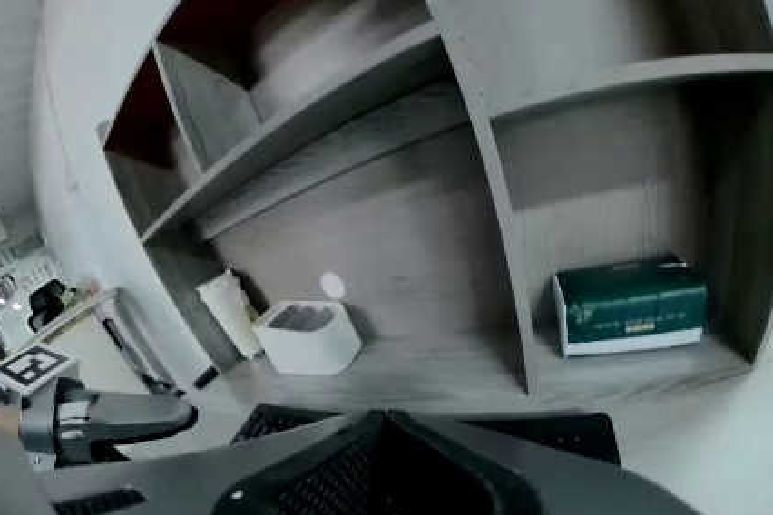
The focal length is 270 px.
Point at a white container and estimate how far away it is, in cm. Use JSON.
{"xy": [311, 338], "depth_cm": 41.0}
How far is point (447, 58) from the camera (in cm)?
19.9
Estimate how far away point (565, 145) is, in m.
0.25
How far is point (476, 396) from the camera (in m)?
0.29
